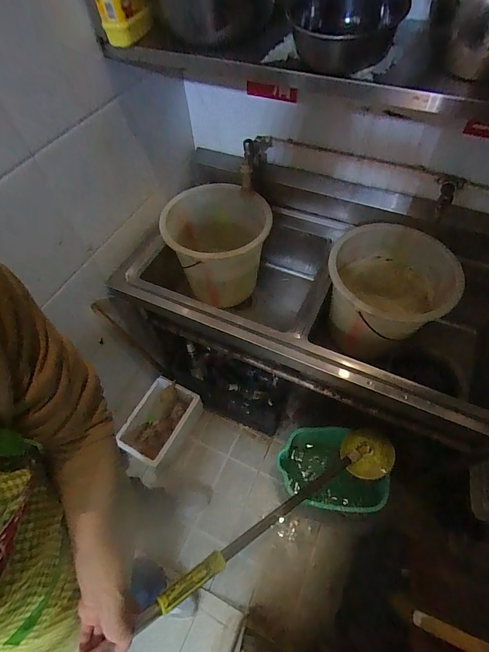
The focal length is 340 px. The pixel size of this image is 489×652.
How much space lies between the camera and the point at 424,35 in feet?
2.07

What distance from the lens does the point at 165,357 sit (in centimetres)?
145.0

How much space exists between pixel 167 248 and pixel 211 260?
0.721 feet

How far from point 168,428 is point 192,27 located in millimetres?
1387

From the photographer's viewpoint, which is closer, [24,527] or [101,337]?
[24,527]

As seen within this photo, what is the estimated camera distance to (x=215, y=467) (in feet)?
4.92

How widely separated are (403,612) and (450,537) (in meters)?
0.29

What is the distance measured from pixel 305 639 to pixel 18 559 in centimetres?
122.0

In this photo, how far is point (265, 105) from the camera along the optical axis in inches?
37.73

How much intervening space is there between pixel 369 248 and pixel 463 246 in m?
0.28

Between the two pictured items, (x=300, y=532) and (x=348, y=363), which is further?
(x=300, y=532)

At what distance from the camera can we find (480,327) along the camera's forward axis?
3.399 feet

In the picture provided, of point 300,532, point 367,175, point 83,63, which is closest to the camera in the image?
point 83,63

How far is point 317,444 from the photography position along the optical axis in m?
1.30

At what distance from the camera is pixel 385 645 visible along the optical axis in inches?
42.12

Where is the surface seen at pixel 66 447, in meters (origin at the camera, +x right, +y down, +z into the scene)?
(-0.221, 0.152, 0.424)

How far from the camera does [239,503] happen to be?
1.41 meters

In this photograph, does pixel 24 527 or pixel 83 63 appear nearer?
pixel 24 527

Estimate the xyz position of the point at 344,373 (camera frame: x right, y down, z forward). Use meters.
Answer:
(0.254, 0.121, 0.861)

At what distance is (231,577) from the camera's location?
1.27 meters

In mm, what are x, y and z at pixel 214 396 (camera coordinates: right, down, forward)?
(-130, 304, 1479)

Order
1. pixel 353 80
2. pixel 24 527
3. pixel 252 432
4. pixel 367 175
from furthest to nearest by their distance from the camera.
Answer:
pixel 252 432 > pixel 367 175 > pixel 353 80 > pixel 24 527

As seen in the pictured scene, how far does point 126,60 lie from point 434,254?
3.092 ft
